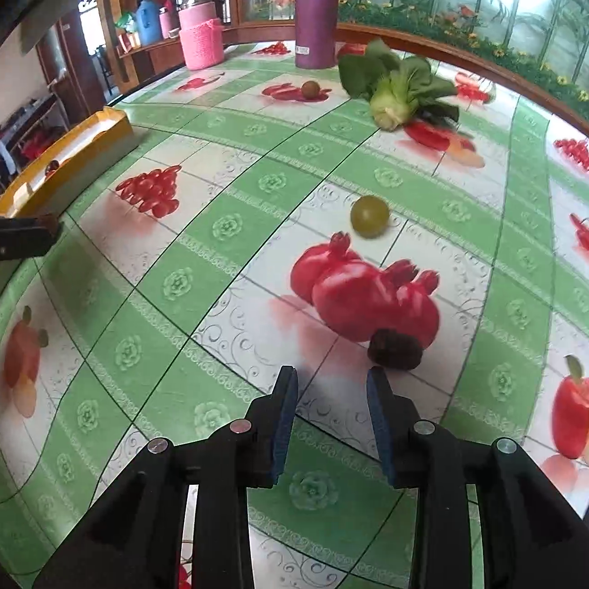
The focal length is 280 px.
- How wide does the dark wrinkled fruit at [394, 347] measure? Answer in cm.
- 1.9 cm.
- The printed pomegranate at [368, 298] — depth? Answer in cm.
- 15.1 cm.
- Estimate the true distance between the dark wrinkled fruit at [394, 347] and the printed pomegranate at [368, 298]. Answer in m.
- 0.032 m.
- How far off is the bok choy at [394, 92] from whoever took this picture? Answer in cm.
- 20.6 cm.
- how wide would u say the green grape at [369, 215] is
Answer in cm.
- 2.4 cm.
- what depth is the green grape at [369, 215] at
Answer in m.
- 0.155 m.
